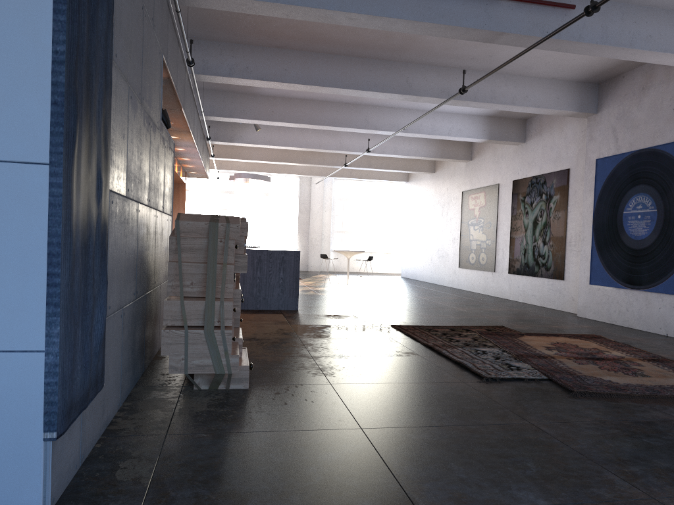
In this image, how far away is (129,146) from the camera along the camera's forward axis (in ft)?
12.2

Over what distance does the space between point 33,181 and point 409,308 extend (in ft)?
28.0

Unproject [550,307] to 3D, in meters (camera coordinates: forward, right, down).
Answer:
(11.49, 3.72, 0.83)

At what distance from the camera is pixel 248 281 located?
925 cm

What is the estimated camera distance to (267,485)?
2.59m

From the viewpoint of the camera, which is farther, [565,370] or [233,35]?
[233,35]

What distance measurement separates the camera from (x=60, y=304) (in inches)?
86.8

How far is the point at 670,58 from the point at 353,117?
6261 mm

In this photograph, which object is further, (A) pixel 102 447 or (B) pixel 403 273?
(B) pixel 403 273

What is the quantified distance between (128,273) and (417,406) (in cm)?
213

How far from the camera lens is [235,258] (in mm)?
4649

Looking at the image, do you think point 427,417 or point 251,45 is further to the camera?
point 251,45

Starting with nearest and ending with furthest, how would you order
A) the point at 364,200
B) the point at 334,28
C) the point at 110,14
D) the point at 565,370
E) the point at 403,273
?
1. the point at 110,14
2. the point at 565,370
3. the point at 334,28
4. the point at 403,273
5. the point at 364,200

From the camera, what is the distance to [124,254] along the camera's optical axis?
3.65m

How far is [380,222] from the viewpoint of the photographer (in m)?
24.1

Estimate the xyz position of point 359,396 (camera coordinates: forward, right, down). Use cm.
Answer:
(418, -2, 94)

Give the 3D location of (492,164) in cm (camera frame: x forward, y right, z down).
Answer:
(1428, 320, -246)

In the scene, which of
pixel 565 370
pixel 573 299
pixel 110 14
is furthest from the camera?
pixel 573 299

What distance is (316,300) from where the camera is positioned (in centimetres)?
1127

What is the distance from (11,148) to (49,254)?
0.41 metres

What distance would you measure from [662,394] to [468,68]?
20.7 ft

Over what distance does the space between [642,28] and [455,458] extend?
5912mm

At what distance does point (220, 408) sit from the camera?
3.76 m
